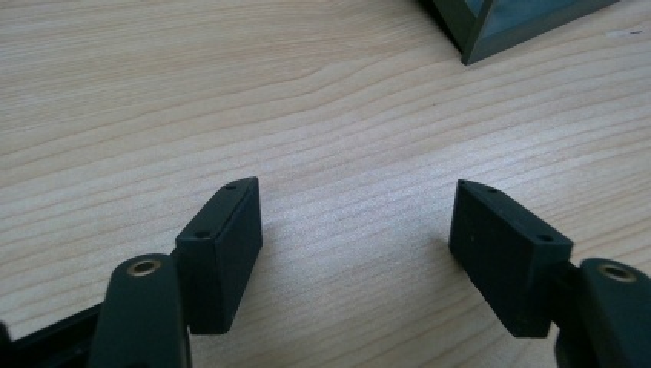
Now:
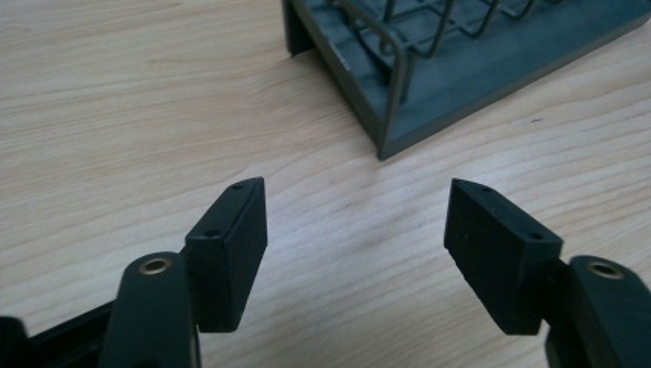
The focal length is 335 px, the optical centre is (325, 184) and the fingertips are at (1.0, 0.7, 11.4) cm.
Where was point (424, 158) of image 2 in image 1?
[513, 64]
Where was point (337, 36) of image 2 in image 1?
out of view
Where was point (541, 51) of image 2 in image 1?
out of view
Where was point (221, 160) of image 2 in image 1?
[297, 59]
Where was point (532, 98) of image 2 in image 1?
[628, 12]
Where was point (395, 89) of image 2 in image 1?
out of view
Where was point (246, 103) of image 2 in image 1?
[318, 10]
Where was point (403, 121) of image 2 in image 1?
[495, 20]
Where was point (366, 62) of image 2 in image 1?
out of view
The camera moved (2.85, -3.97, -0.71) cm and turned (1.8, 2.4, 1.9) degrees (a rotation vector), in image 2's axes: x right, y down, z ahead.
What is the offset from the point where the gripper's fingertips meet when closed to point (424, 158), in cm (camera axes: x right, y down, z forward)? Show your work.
In image 1: (513, 64)
Lens distortion: small
With the camera's turn undone = (513, 64) rotated by (-1.8, -2.4, -1.9) degrees = (489, 72)
Shift in y = 72 - 158 = -86 px
Pixels from centre = 72 - 184 = -112 px
Depth = (focal length * move down - pixels from centre * move ahead) / shift = (335 * (-3.97) - (-112) * (-0.71)) / (-86) = (-1329.95 - 79.52) / (-86) = -1409.47 / (-86) = 16.4 cm
Right of the camera = (x - centre x) * depth / focal length = (424 - 325) * 16.4 / 335 = 4.8 cm
Down from the camera = (y - centre y) * depth / focal length = (158 - 184) * 16.4 / 335 = -1.3 cm
Offset = (right, down, depth) - fingertips = (4.8, -1.3, 16.4) - (1.0, 0.7, 11.4) = (3.8, -2.0, 5.0) cm
Between the fingers? no
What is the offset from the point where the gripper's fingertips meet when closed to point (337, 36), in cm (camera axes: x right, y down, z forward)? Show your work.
In image 1: out of view, so can't triangulate
Depth by eye: about 15.6 cm
Right of the camera = (x - centre x) * depth / focal length = (337 - 325) * 15.6 / 335 = 0.6 cm
Down from the camera = (y - centre y) * depth / focal length = (36 - 184) * 15.6 / 335 = -6.9 cm
Offset = (right, down, depth) - fingertips = (0.6, -6.9, 15.6) - (1.0, 0.7, 11.4) = (-0.4, -7.6, 4.2) cm
Between the fingers? no
